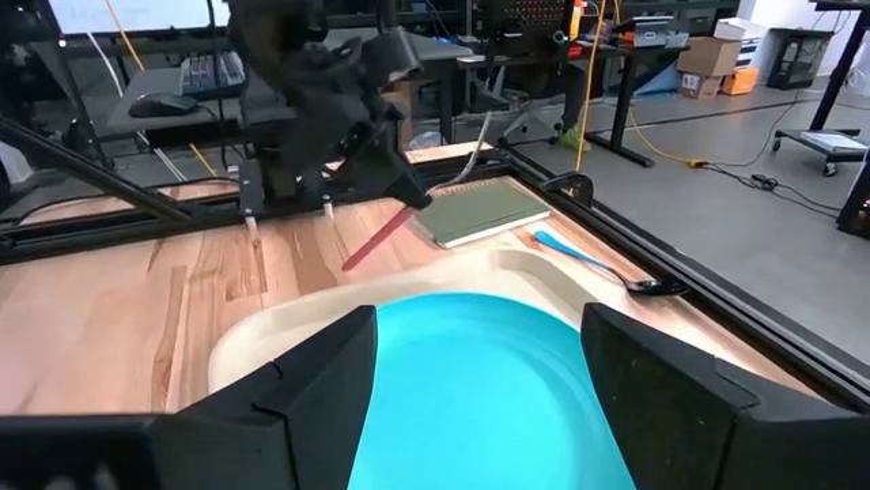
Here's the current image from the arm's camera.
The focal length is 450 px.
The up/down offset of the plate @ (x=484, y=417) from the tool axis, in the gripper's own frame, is 19.1 cm down.
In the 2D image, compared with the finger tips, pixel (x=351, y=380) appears lower.
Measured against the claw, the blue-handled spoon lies right.
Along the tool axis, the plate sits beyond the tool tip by 18.3 cm.
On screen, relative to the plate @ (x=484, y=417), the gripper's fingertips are higher.
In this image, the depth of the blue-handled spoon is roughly 48.8 cm.
